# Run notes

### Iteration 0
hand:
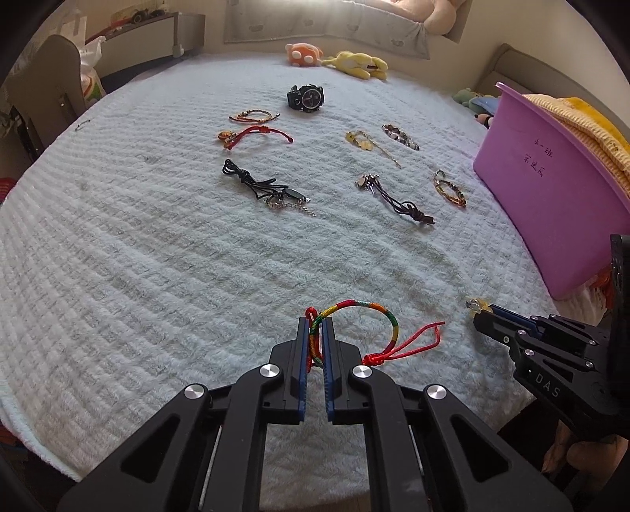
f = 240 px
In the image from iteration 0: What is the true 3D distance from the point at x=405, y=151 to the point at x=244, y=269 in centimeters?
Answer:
30.3
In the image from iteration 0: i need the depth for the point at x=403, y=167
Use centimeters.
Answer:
29.8

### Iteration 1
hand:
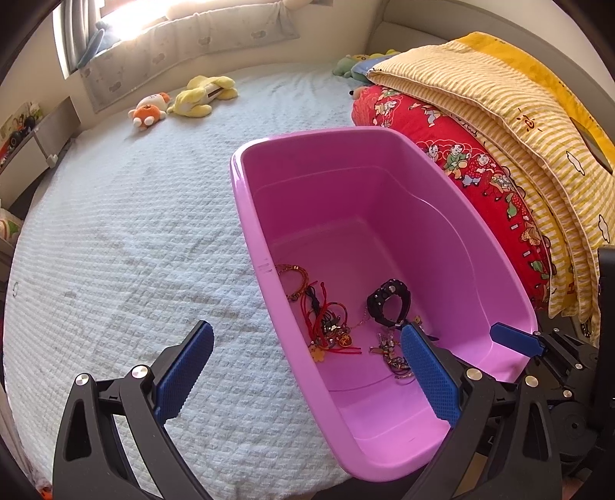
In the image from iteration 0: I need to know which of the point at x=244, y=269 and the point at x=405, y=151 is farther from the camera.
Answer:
point at x=405, y=151
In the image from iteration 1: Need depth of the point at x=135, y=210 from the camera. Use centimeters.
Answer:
43.3
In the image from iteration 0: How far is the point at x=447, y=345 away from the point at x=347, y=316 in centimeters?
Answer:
8.3
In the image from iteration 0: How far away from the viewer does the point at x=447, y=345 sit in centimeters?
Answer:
15.8
